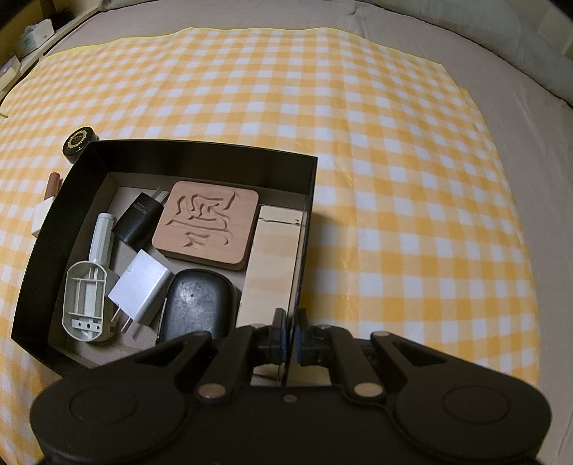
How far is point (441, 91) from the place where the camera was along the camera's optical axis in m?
0.340

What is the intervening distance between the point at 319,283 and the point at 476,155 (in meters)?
0.293

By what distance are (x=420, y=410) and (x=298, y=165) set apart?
0.164 meters

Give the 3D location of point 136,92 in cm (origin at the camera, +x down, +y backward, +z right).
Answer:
(-22.5, -28.8, -22.5)

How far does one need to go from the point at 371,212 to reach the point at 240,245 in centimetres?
12.2

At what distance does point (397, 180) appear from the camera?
0.825ft

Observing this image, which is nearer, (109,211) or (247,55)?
(109,211)

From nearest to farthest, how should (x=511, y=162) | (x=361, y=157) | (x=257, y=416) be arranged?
(x=257, y=416) → (x=361, y=157) → (x=511, y=162)

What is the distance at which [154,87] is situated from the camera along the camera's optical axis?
28.9 cm

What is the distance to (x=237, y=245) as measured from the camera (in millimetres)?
191

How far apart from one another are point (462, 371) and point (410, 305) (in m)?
0.159

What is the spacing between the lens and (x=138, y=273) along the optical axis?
17.3cm

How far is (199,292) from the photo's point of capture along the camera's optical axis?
0.167 metres

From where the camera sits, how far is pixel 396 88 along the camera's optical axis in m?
0.318

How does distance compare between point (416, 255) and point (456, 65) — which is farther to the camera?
point (456, 65)

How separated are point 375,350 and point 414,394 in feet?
0.095

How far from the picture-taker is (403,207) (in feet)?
0.787

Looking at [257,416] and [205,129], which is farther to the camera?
[205,129]

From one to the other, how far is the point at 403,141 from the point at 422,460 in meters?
0.309

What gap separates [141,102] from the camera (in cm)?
27.7

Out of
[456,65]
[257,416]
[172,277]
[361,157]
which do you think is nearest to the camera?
[257,416]

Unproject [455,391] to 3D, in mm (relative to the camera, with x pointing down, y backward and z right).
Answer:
(35, -49, 39)

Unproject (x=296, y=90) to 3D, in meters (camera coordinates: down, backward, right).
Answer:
(-0.198, -0.293, 0.005)
